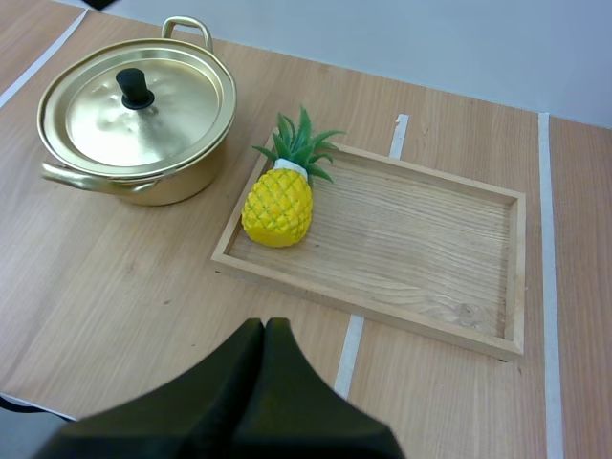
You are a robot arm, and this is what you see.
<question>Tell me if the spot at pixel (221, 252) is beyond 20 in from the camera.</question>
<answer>no</answer>
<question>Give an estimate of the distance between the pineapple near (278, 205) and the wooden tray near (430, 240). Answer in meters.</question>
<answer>I get 0.152 m.</answer>
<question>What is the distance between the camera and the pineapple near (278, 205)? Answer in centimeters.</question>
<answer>I'd estimate 29.4 cm.</answer>
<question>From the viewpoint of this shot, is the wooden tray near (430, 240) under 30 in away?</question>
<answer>yes</answer>
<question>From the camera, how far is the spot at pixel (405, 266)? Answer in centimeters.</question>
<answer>It's roughly 33.7 cm from the lens.</answer>
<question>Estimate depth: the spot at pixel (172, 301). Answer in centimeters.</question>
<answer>32.1 cm, roughly.</answer>
